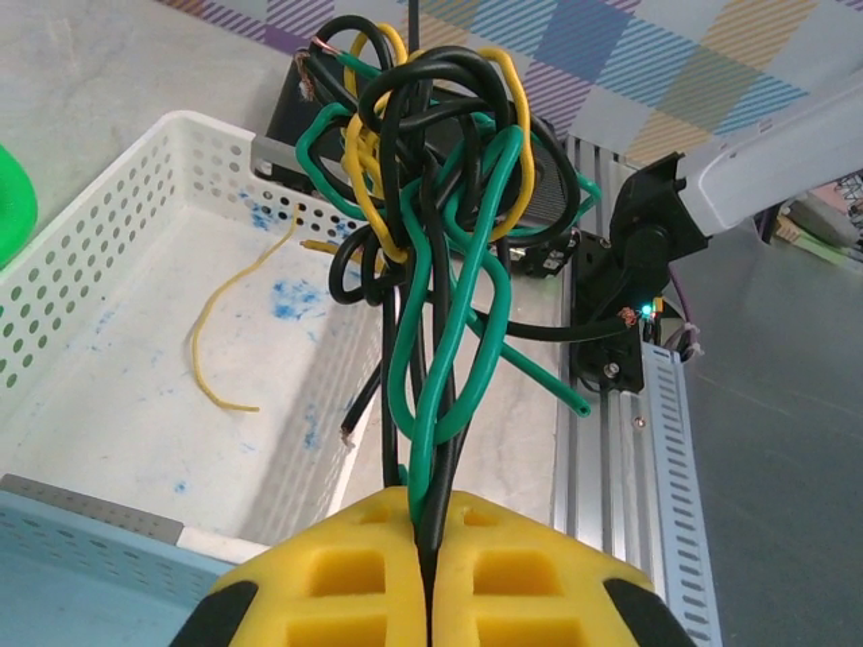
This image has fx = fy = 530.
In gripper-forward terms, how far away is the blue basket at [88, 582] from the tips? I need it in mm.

122 mm from the fingertips.

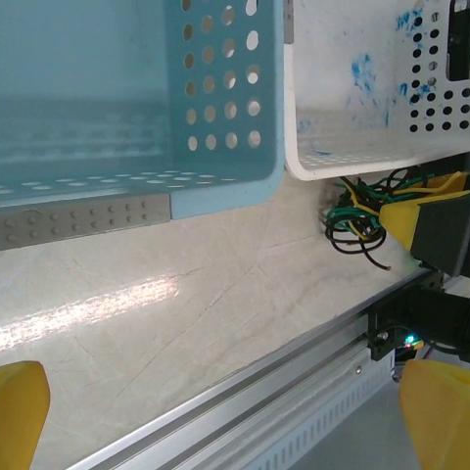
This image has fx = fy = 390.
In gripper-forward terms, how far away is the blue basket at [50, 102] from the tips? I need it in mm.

129 mm from the fingertips.

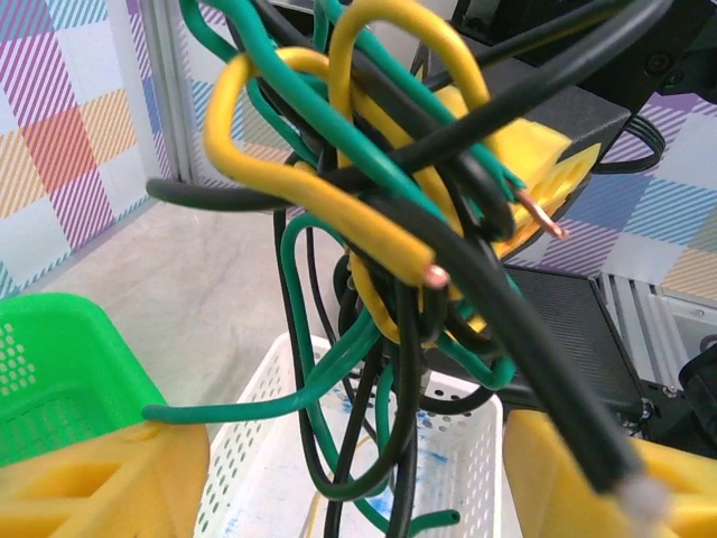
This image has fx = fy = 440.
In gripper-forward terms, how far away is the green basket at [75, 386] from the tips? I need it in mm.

270 mm from the fingertips.

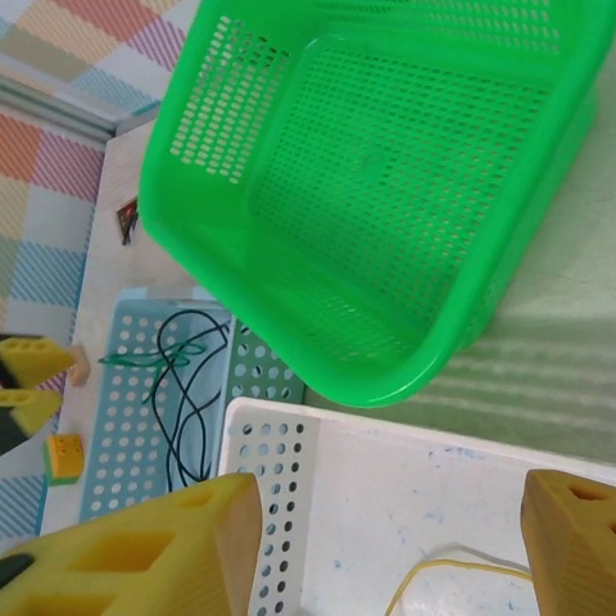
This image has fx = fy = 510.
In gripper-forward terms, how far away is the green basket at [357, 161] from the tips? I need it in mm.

365 mm from the fingertips.

